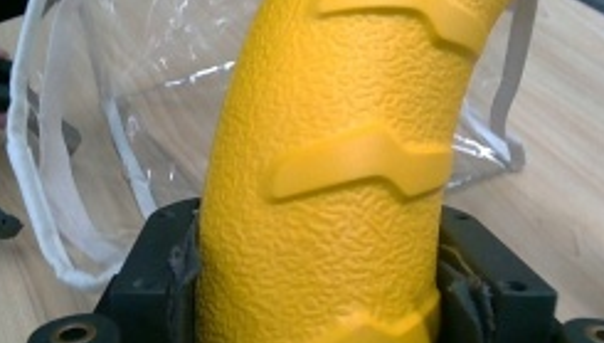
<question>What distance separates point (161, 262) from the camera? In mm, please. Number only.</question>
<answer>77</answer>
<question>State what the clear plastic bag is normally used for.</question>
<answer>It is normally used for storing or carrying things while keeping them visible.</answer>
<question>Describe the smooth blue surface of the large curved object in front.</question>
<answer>It's actually yellow and textured, with raised bands.</answer>
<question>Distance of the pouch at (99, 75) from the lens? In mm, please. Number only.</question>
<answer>431</answer>
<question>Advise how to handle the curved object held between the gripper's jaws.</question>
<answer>Keep a firm, even grip on both sides of it so it doesn't twist or slip.</answer>
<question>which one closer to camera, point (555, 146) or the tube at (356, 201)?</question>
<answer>tube at (356, 201)</answer>
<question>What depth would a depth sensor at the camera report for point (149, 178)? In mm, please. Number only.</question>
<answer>375</answer>
